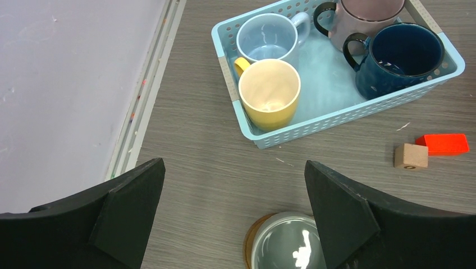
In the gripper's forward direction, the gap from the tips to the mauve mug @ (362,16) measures 0.270 m.
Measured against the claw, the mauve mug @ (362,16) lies right.
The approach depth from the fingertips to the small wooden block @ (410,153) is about 0.109 m.
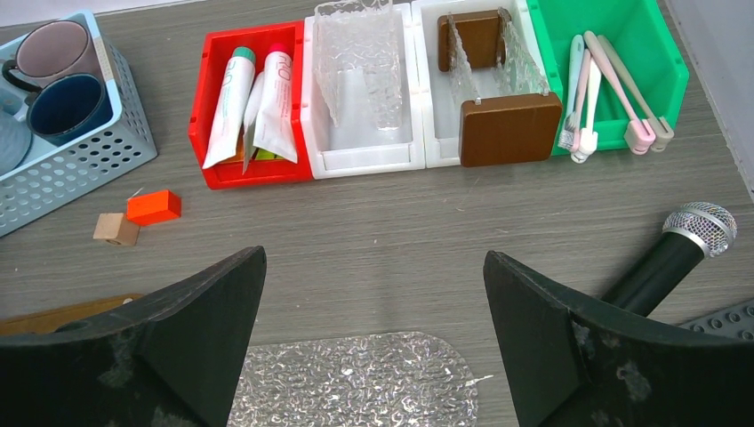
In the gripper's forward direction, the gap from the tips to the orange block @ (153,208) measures 0.197 m.
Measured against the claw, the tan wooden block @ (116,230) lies left.
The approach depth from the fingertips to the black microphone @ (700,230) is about 0.115 m.
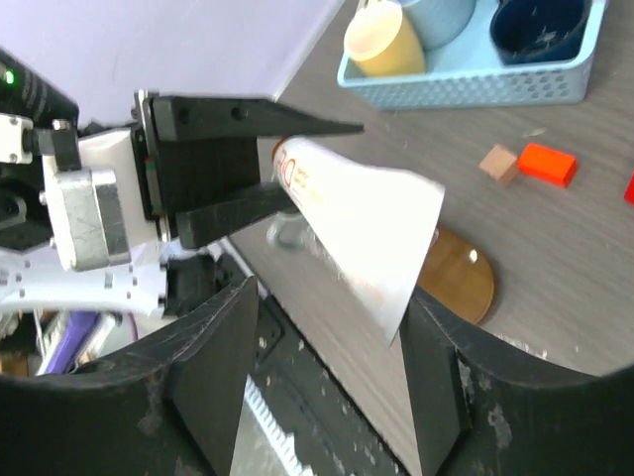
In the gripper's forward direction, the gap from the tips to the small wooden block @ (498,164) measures 0.274 m.
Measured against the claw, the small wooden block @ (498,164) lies right.
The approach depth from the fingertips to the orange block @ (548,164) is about 0.254 m.
